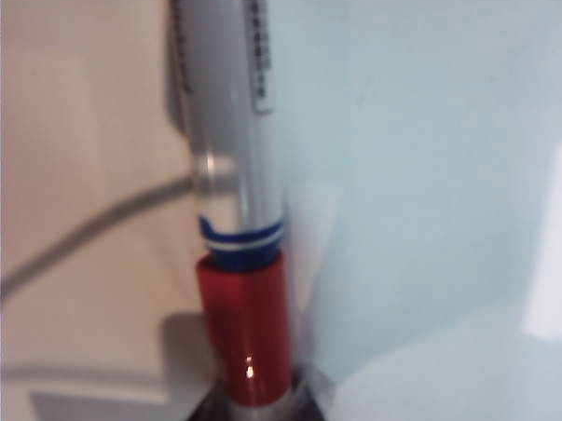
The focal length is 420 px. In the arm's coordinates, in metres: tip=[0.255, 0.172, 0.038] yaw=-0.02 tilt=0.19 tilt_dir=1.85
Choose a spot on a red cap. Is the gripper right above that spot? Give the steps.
Red cap: pixel (243, 303)
Spot straight below the gripper: (263, 380)
Gap right in the image ≈ -0.002 m
Gap up in the image ≈ 0.027 m
Image right, in the arm's axes = (cos(yaw), sin(yaw)) = (cos(-0.02), sin(-0.02)) = (1.000, -0.020)
Image up, in the arm's axes = (-sin(yaw), cos(yaw)) = (0.020, 1.000)
Move = gap right × image right + gap up × image up = -0.002 × (1.000, -0.020) + 0.027 × (0.020, 1.000) = (-0.001, 0.027) m
Goal = tip + move = (0.255, 0.172) + (-0.001, 0.027) = (0.254, 0.199) m
Distance to move = √((-0.001)² + 0.027²) = 0.027 m
Lined up (within 0.02 m)? 0.027 ≥ 0.02, so no
